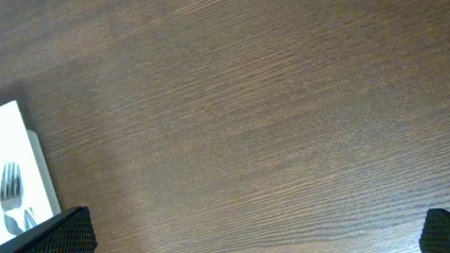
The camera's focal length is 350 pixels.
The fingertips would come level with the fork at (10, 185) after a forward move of 22 centimetres.
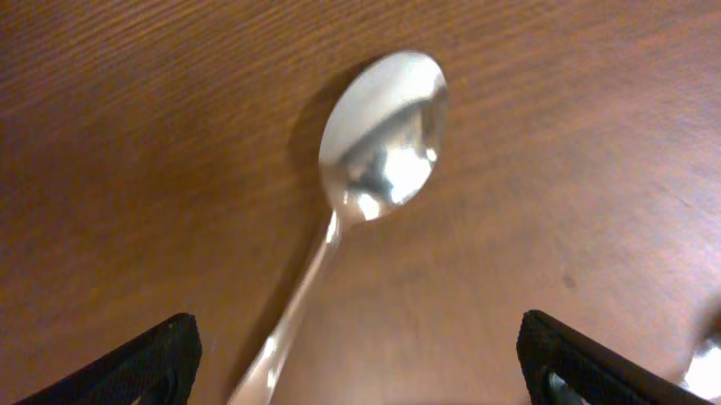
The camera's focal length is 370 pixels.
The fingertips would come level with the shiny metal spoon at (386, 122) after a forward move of 7 centimetres.
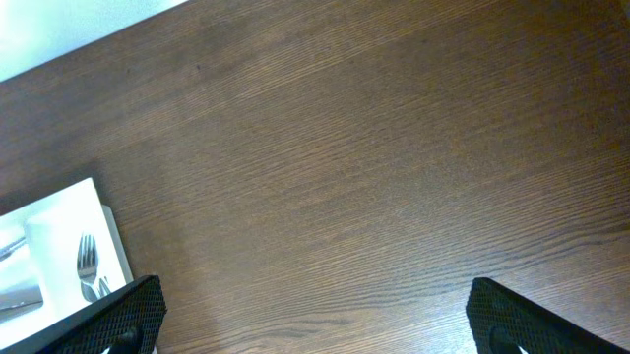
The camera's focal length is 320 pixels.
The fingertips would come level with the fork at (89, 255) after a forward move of 22 centimetres.
